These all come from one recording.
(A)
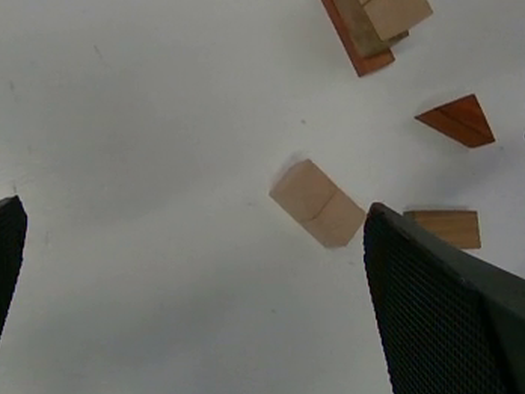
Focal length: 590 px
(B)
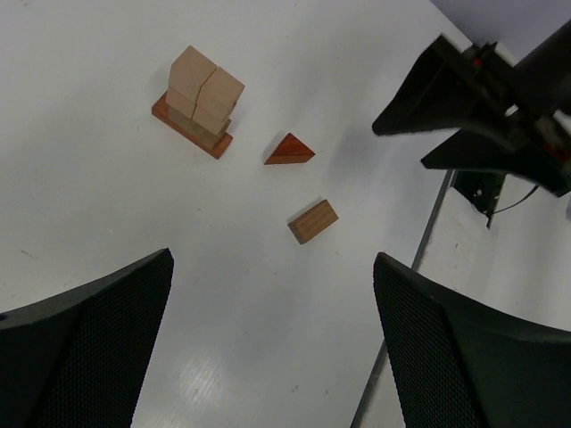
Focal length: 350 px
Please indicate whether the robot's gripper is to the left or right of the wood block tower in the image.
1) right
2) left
1)

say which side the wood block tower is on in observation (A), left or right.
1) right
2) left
1)

